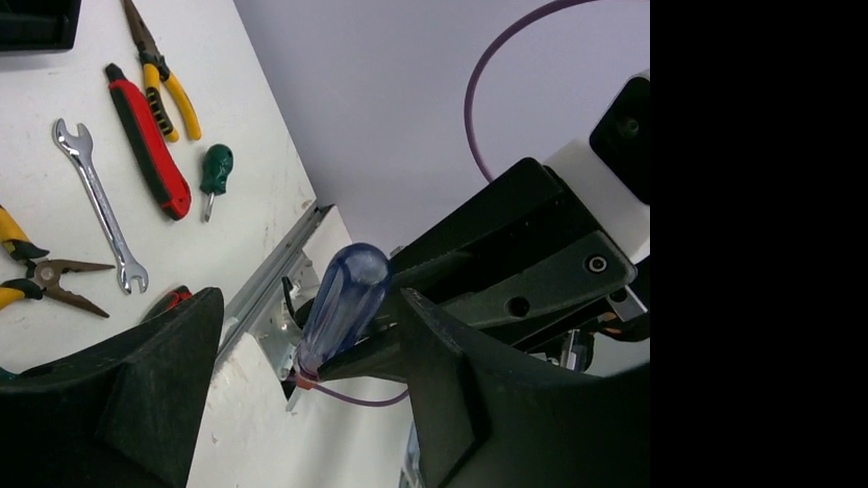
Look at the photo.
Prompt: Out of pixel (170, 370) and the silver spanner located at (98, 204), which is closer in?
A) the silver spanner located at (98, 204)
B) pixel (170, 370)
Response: B

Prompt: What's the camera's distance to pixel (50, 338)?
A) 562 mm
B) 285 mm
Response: B

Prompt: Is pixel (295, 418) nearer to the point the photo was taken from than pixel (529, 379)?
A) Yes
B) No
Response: B

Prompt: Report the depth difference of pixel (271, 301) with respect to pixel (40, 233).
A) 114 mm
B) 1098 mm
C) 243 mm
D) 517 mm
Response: C

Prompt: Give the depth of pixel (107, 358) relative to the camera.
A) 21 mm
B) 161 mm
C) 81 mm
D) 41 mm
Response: C

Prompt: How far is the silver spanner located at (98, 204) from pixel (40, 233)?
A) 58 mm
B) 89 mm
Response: A

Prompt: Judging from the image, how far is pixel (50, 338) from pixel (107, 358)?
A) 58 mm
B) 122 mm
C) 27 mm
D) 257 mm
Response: D

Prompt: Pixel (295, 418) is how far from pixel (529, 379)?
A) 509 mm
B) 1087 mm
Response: A

